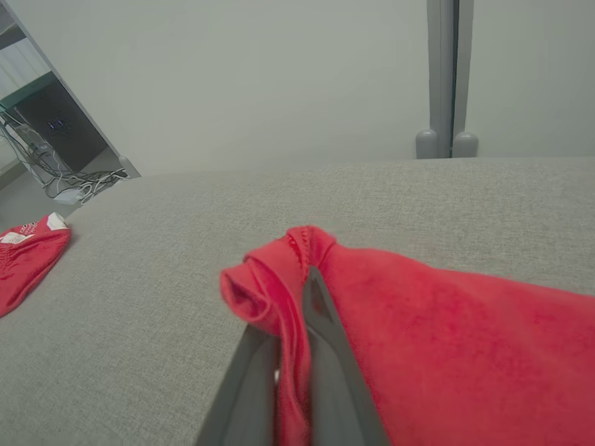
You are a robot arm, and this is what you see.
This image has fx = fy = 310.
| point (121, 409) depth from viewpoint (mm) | 191 |
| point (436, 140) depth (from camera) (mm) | 601 |
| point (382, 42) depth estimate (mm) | 528 |
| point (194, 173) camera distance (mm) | 479 |
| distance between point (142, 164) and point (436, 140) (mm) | 905 |
